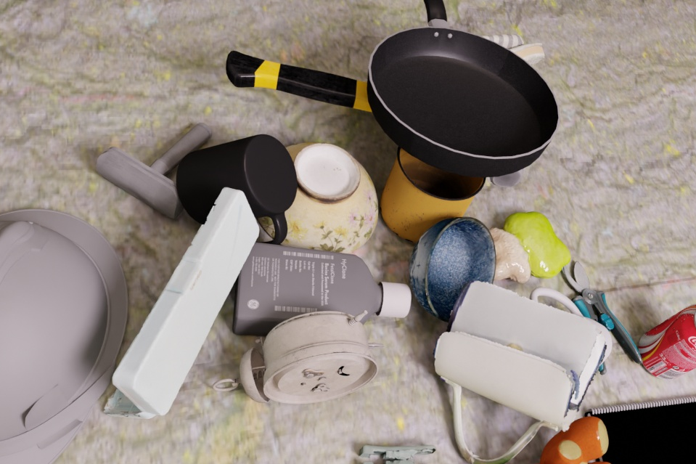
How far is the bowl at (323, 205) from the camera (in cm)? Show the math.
Edge pixels: (329, 143), (329, 251)
Real size: about 11.7 cm
Size in pixels = 251 - 143 = 108 px
Focal length: about 670 px
Depth = focal length * real size / size in pixels = 670 * 11.7 / 108 = 72.6 cm
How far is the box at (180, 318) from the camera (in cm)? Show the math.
Edge pixels: (243, 192), (127, 415)
Real size: about 22.0 cm
Size in pixels = sqrt((243 - 127)^2 + (415 - 192)^2) = 251 px
Depth = focal length * real size / size in pixels = 670 * 22.0 / 251 = 58.7 cm
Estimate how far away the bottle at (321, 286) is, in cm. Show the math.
Edge pixels: (235, 288), (411, 301)
Real size: about 17.9 cm
Size in pixels = sqrt((411 - 235)^2 + (301 - 288)^2) = 176 px
Depth = focal length * real size / size in pixels = 670 * 17.9 / 176 = 68.1 cm
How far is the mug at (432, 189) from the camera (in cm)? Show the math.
Edge pixels: (384, 185), (464, 214)
Real size: about 9.7 cm
Size in pixels = sqrt((464 - 384)^2 + (214 - 185)^2) = 85 px
Depth = focal length * real size / size in pixels = 670 * 9.7 / 85 = 76.5 cm
